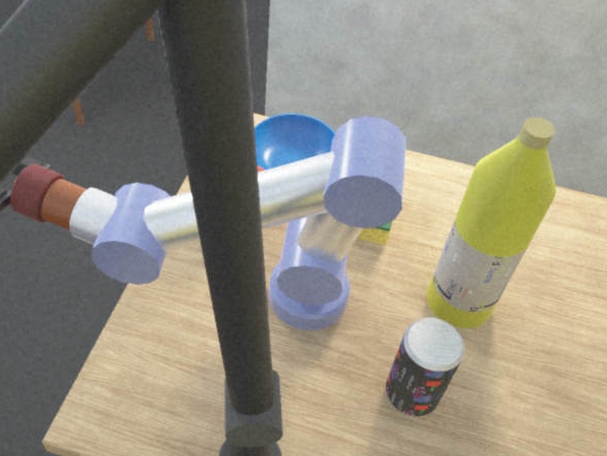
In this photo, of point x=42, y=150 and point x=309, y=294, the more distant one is point x=42, y=150.
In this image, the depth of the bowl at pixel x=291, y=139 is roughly 1101 millimeters.
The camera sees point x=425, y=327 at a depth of 764 millimeters.
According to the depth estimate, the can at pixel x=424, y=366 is 737 millimeters from the camera.
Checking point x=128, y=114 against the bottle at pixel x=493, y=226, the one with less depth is the bottle at pixel x=493, y=226.
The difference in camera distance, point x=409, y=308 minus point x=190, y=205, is 186 millimeters.
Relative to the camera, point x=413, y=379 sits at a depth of 764 millimeters.
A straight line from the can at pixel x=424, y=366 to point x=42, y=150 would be 1897 millimeters long.
